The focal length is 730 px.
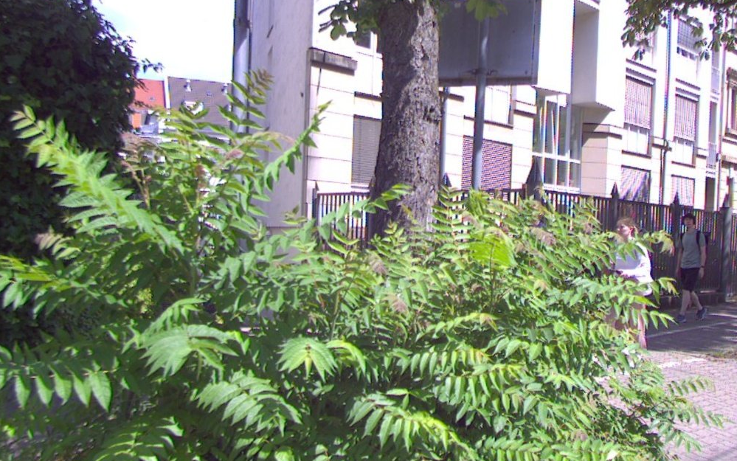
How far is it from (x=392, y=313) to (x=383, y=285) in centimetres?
16

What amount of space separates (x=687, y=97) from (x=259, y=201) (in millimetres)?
27900

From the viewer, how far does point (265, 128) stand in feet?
8.38

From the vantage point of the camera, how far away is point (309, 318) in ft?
10.4

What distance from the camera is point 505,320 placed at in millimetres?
3548

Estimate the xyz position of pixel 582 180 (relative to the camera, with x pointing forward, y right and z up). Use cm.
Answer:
(2373, 700, 157)

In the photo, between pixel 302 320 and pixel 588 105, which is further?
pixel 588 105

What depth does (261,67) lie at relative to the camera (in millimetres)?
2979

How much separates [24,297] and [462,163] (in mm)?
19422

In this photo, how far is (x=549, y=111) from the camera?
2555 centimetres

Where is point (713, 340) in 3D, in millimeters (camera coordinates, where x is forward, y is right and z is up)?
(9941, 4771, -1460)

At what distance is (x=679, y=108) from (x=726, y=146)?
509cm

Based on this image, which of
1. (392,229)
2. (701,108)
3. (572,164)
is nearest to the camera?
(392,229)

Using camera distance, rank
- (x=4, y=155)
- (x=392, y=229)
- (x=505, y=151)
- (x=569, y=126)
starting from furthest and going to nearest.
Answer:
(x=569, y=126), (x=505, y=151), (x=4, y=155), (x=392, y=229)

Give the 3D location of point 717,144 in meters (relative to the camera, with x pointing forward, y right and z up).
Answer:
(29.63, 14.30, 3.39)

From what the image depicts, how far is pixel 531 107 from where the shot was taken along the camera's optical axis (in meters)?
20.7

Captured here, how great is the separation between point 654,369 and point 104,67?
627 centimetres

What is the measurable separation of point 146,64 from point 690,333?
8290mm

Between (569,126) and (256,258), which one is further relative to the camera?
(569,126)

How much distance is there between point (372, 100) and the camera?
1673 cm

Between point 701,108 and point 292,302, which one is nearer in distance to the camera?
point 292,302

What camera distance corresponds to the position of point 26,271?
9.57 ft

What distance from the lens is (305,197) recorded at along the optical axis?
9.92 ft
